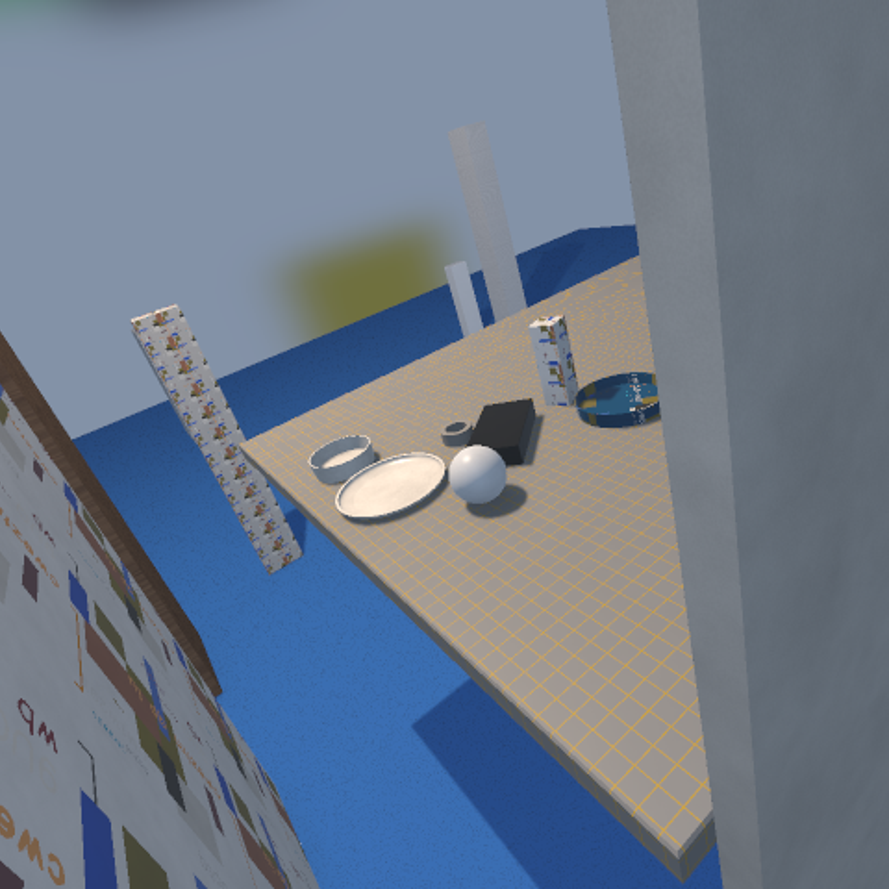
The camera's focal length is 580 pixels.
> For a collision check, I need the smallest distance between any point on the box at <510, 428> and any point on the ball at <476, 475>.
3.5cm.
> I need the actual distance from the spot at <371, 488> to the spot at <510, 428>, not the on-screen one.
20.1cm.
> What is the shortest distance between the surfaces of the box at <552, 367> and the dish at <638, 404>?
1.5cm.
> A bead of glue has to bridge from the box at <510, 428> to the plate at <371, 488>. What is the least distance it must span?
2.9cm.
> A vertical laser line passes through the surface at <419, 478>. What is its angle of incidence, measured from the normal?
1 degree.
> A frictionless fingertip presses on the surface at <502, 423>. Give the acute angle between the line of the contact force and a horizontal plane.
90 degrees.
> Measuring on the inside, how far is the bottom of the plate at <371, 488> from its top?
0.9cm.
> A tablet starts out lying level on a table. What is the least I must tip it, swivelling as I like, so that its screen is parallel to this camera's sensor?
65 degrees.
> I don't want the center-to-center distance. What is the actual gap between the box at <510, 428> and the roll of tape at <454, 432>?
1.3cm.
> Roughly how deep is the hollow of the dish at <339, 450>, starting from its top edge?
2.2cm.
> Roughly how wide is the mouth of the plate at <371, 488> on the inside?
14.0cm.
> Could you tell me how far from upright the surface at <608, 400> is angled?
90 degrees.
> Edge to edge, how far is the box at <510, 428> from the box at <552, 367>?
3.1cm.
